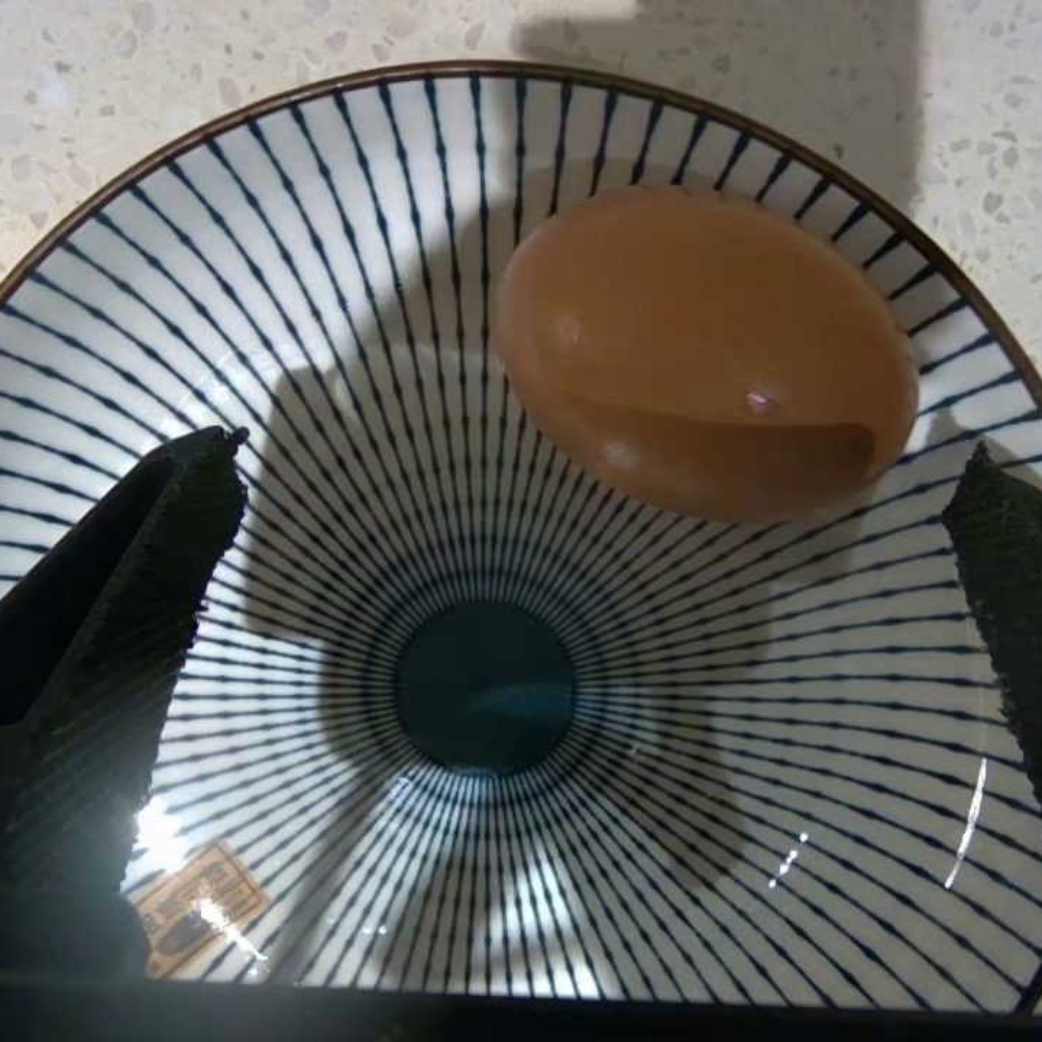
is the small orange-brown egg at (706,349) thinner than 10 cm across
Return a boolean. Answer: true
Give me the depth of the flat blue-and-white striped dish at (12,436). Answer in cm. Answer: 13.9 cm
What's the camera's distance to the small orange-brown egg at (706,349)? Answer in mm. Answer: 120 mm
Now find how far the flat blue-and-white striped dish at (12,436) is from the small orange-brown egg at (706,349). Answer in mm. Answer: 102 mm
